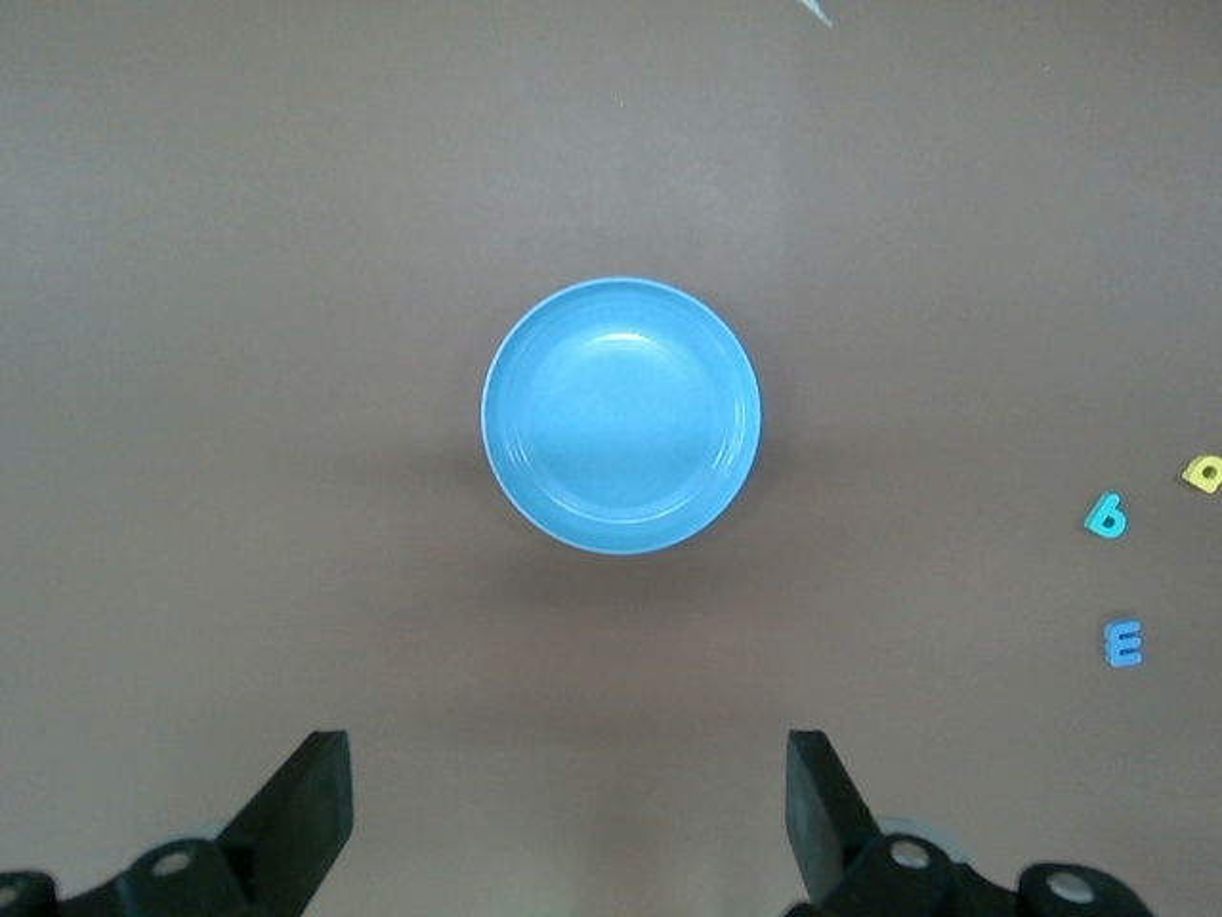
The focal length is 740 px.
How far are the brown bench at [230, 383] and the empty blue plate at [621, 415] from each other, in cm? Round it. About 29 cm.
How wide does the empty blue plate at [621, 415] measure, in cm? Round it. About 20 cm.
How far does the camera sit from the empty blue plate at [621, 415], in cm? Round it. About 54 cm.
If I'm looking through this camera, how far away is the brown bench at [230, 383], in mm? About 546 mm.
